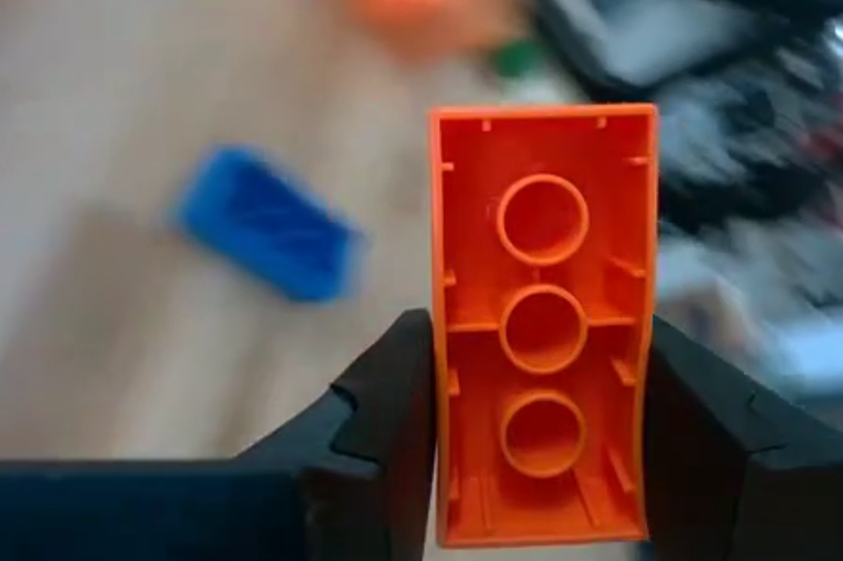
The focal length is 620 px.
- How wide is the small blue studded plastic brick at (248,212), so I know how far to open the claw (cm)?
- 3.6 cm.
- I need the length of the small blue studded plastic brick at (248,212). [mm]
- 67 mm.
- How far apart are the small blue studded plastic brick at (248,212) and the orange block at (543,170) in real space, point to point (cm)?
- 15.9 cm.
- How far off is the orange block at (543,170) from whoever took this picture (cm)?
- 9.2 cm.
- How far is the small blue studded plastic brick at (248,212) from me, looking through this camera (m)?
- 0.222 m.
